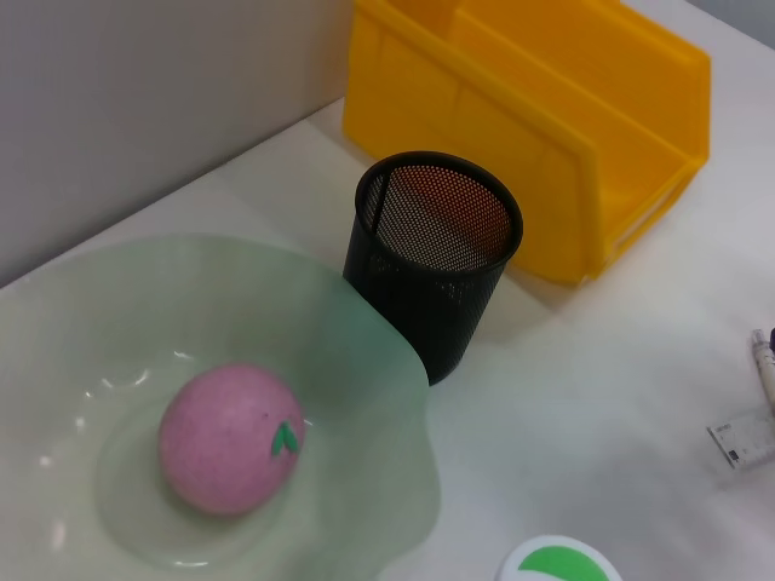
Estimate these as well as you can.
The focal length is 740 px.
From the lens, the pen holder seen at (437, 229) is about 42 centimeters away.
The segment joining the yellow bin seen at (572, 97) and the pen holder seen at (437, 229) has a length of 18 centimeters.
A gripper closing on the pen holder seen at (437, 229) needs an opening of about 8 centimeters.
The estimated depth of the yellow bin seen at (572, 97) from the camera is 52 centimeters.
